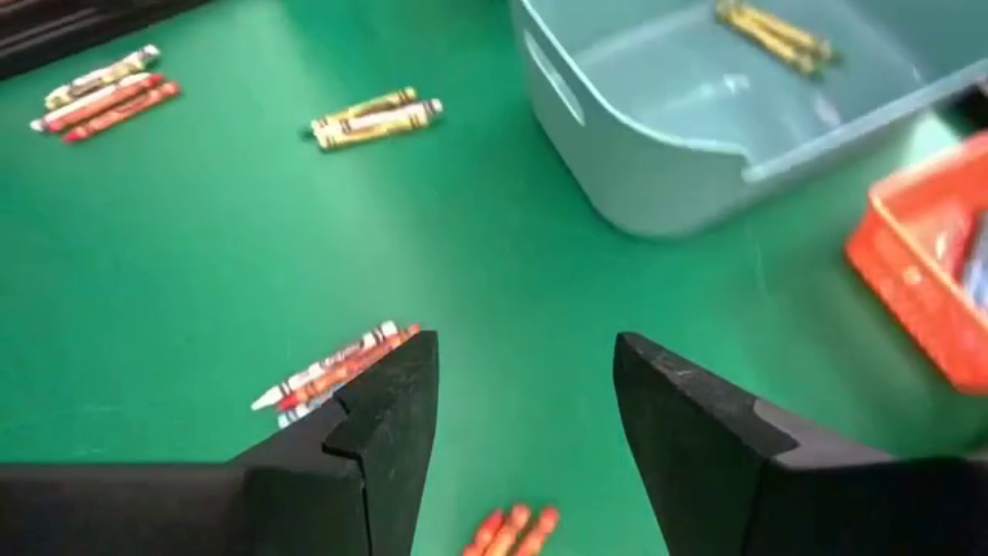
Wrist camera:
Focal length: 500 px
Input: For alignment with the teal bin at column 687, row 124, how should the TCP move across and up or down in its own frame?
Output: The alignment correction needed for the teal bin at column 687, row 124 in the gripper frame is 12.0 centimetres to the right and 3.1 centimetres up.
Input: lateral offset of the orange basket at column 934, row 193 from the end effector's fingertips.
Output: My estimate is 23.3 centimetres to the right.
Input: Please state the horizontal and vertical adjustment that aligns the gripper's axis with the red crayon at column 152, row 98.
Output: Shift 27.9 centimetres to the left and 4.7 centimetres up.
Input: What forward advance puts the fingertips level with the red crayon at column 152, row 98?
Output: Roughly 32.0 centimetres.
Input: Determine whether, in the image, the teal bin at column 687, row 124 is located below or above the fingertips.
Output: In the image, the teal bin at column 687, row 124 is above the fingertips.
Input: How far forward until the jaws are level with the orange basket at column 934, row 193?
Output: Close to 17.5 centimetres.
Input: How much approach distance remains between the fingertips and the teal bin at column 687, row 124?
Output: That'd be 25.3 centimetres.
